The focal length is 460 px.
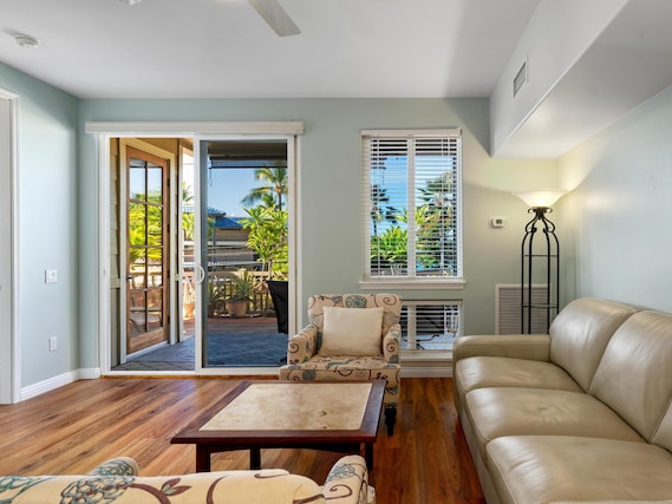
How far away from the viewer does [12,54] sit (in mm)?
3478

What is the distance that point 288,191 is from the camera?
4.44 meters

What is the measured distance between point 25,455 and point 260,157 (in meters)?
3.07

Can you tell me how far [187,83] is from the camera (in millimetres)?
4043

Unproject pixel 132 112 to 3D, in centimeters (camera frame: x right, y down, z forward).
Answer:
(-195, -134, 446)

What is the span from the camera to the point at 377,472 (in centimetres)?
244

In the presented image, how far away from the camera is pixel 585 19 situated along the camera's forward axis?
1974mm

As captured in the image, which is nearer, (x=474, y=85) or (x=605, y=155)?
(x=605, y=155)

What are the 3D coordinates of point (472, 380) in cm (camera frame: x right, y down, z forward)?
(79, 74, 265)

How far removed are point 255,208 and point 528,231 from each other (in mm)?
2618

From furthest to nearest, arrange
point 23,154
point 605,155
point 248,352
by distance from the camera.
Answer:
point 248,352 → point 23,154 → point 605,155

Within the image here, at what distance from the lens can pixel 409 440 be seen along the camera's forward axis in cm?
286

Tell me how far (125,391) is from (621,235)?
4036mm

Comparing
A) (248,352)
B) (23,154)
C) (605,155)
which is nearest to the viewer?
(605,155)

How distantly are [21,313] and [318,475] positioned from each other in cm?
291

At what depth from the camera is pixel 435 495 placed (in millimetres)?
2208

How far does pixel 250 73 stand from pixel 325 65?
65 centimetres

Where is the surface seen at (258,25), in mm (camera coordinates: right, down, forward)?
(-507, -1477, 3012)

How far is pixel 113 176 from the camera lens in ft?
16.1

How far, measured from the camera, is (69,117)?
4354 mm

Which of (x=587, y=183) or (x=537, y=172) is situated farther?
(x=537, y=172)

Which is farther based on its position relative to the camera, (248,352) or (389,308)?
(248,352)

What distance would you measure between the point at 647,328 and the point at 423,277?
2.42 meters
